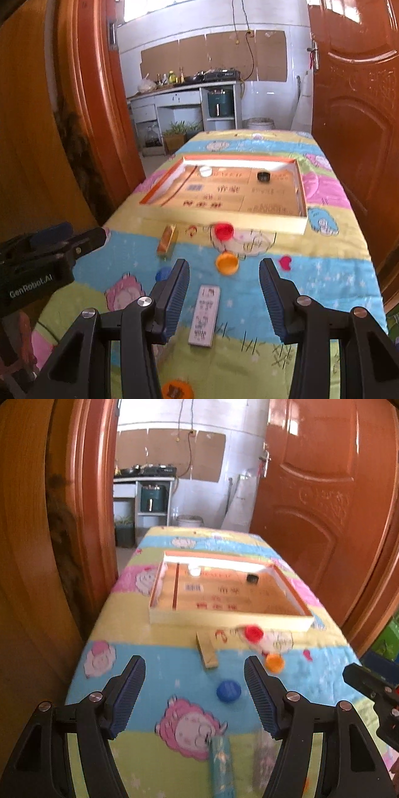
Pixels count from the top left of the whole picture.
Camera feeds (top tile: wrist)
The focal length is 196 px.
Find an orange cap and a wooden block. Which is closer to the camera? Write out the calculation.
Orange cap: pixel (227, 263), depth ≈ 25.8 cm
Wooden block: pixel (167, 241), depth ≈ 28.7 cm
Compare the depths: 25.8 < 28.7
Closer to the camera: orange cap
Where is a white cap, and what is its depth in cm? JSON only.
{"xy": [205, 171], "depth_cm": 46.6}
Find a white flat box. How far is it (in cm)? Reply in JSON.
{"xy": [205, 314], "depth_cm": 19.9}
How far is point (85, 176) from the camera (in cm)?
31.1
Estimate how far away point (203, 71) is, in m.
1.832
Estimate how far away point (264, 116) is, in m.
2.042
